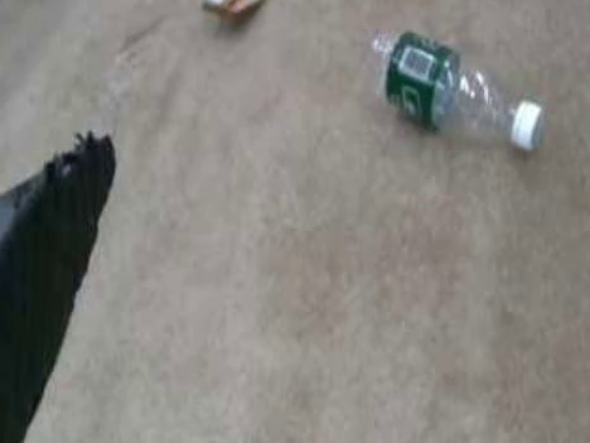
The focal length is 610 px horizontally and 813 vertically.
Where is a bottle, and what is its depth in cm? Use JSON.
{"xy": [446, 95], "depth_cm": 58.3}
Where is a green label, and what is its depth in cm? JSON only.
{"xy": [421, 61], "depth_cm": 58.9}
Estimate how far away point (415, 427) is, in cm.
44.7
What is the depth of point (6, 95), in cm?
83.3
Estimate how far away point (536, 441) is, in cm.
42.4
